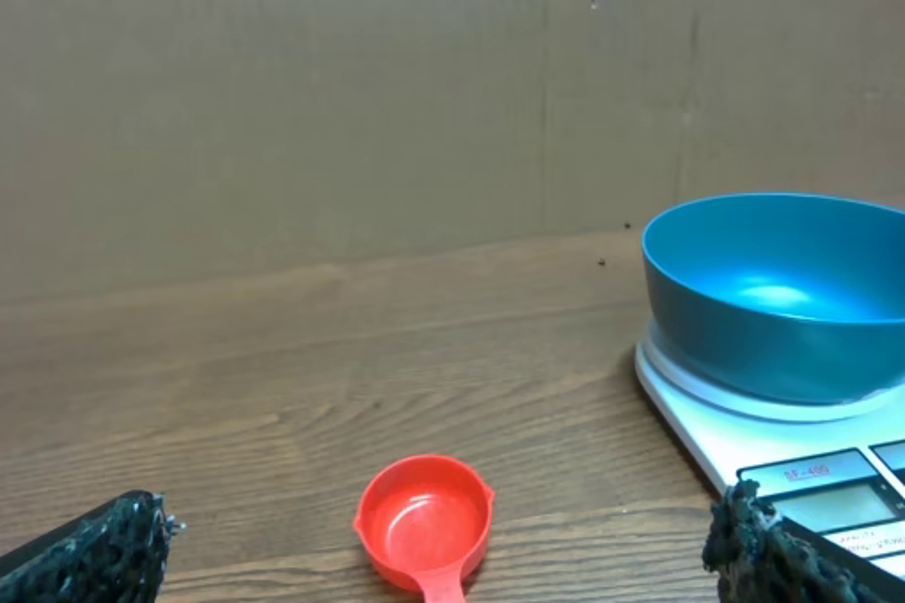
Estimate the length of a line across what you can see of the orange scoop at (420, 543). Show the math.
Actual size ~ 6.0 cm
Edge pixels: (359, 536), (485, 552)
Apparent size = sqrt((485 - 359)**2 + (552 - 536)**2) = 127 px
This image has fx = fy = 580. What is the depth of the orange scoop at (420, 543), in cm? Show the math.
Distance from the camera = focal length * actual size / apparent size = 580 * 6.0 / 127 = 27.4 cm
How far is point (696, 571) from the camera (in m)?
0.27
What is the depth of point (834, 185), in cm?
63.5
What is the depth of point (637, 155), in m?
0.59
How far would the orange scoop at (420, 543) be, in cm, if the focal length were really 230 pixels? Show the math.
Distance from the camera = focal length * actual size / apparent size = 230 * 6.0 / 127 = 10.9 cm
